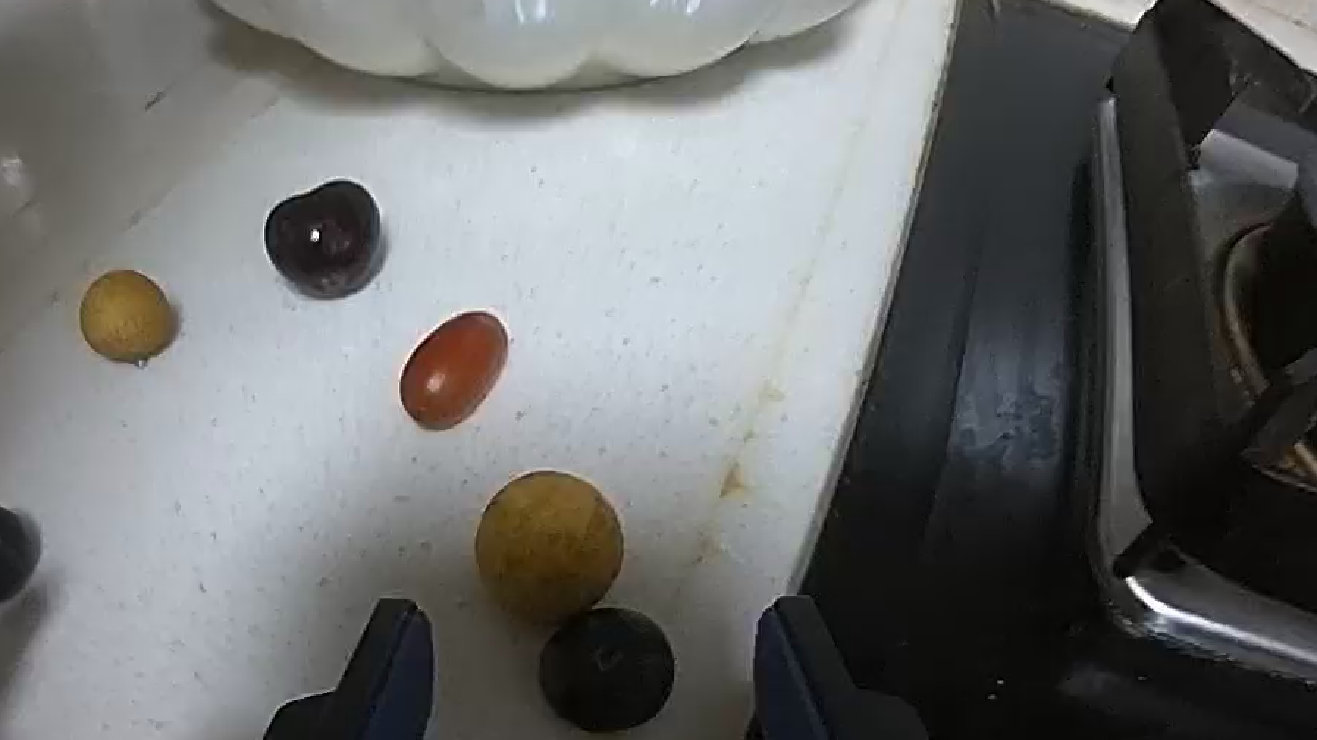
width (the dark berry):
2 cm
measured distance the longan located at (548, 545) to the dark berry located at (607, 670):
2 cm
the bowl depth value:
22 cm
